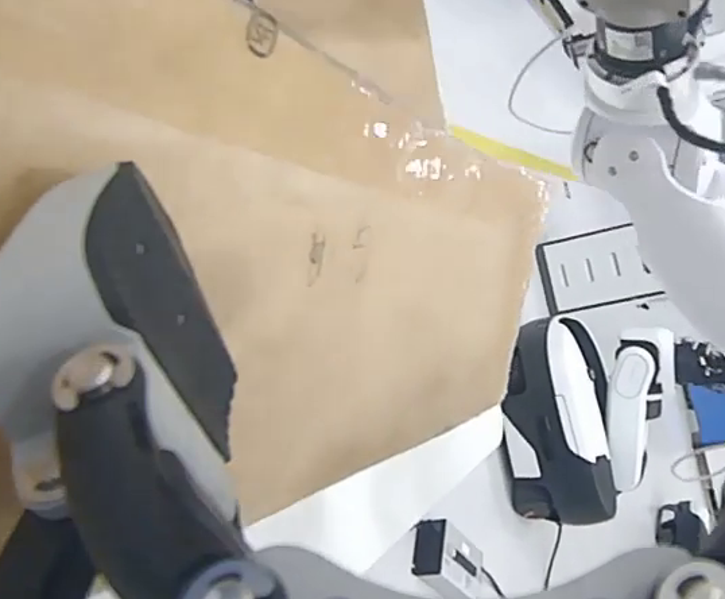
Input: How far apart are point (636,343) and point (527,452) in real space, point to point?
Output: approximately 54cm
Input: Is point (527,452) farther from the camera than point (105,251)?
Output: yes
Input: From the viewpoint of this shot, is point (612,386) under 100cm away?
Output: no
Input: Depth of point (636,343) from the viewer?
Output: approximately 224cm
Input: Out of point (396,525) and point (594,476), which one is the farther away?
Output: point (594,476)
